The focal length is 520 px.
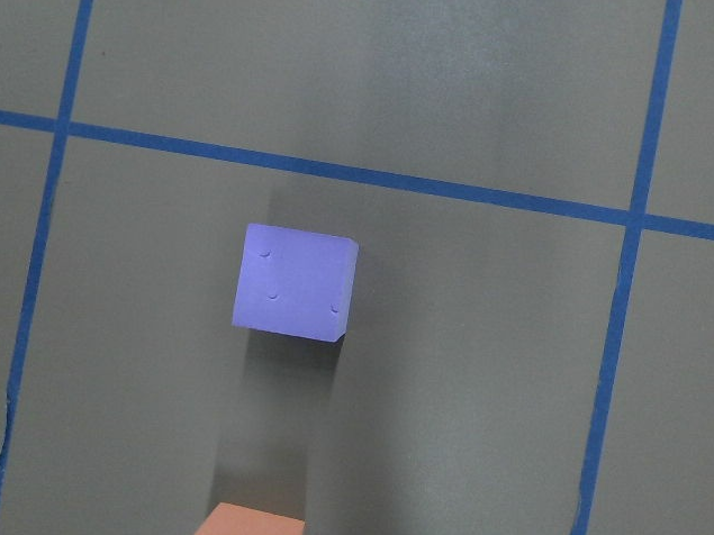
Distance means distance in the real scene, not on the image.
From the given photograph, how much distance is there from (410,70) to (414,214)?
98 millimetres

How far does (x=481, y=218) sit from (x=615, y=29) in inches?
5.98

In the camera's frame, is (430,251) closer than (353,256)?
No

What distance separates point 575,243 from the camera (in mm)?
341

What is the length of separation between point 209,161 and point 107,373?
0.549 feet

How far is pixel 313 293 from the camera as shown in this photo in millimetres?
295

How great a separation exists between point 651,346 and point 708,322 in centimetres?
3.9

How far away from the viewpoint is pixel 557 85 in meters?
0.343

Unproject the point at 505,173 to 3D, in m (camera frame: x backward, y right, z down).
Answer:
(-0.346, 0.099, -0.063)

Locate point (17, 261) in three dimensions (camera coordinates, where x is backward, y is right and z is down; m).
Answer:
(-0.375, -0.246, -0.005)

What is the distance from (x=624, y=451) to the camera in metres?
0.337

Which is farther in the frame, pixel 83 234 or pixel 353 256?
pixel 83 234

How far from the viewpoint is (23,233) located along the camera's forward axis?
375mm

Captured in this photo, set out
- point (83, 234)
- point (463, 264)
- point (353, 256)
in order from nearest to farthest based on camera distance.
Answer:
point (353, 256) → point (463, 264) → point (83, 234)

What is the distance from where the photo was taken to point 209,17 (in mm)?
365

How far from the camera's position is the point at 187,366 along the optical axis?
1.190ft

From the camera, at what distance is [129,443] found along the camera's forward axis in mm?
366

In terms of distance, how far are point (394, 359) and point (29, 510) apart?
28.5 cm

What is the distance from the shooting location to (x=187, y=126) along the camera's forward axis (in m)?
0.365

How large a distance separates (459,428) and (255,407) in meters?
0.139

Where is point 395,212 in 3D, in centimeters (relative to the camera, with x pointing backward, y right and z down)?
(-35.2, 2.6, -3.7)

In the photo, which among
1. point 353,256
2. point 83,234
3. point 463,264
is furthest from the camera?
point 83,234
